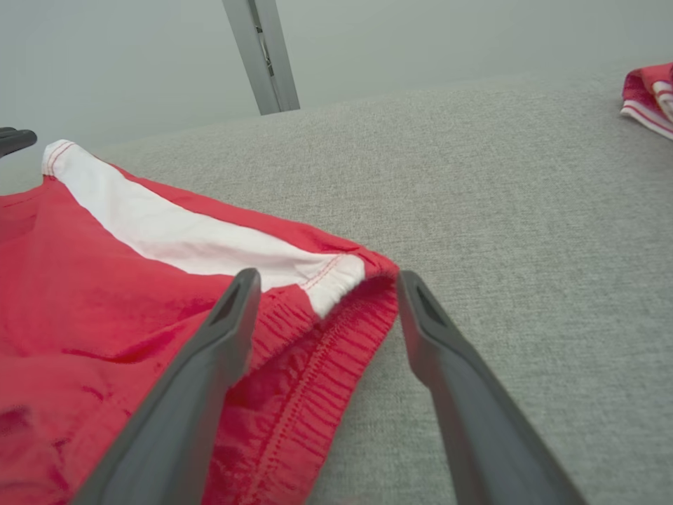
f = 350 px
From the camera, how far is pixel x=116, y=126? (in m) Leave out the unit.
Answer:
0.651
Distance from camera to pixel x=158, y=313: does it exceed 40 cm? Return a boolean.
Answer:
false
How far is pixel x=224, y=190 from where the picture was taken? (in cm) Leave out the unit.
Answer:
23.1
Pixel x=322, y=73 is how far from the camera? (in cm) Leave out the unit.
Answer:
59.4
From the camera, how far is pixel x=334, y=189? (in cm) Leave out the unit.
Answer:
21.1
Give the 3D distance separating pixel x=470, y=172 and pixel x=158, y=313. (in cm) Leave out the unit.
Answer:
17.9
